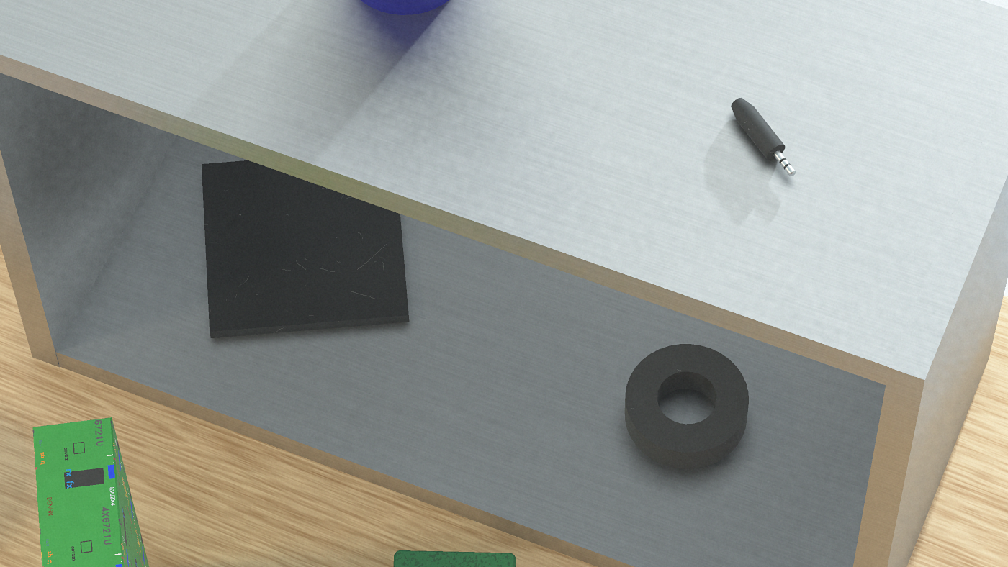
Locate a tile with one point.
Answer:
(297, 255)

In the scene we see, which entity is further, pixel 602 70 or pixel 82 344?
pixel 82 344

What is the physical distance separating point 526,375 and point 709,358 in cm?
10.1

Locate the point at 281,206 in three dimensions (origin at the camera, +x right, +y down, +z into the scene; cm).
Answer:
(-12.4, -4.3, 182.6)

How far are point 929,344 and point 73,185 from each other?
50.9 cm

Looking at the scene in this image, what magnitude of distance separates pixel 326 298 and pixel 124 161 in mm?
134

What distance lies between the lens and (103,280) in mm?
1811

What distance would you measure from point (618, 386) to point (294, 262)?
194mm

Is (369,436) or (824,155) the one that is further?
(369,436)

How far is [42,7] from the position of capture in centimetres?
154.4

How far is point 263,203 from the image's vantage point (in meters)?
1.826

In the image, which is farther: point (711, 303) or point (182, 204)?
point (182, 204)

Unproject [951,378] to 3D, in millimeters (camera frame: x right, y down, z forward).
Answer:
(217, 46, 1581)

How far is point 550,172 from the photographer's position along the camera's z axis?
4.898ft

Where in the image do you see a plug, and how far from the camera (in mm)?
(760, 133), 1490 mm

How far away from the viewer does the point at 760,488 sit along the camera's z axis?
1.740 m

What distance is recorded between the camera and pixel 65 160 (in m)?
1.702

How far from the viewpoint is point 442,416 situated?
1765 mm

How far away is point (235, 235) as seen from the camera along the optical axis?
1.816 m
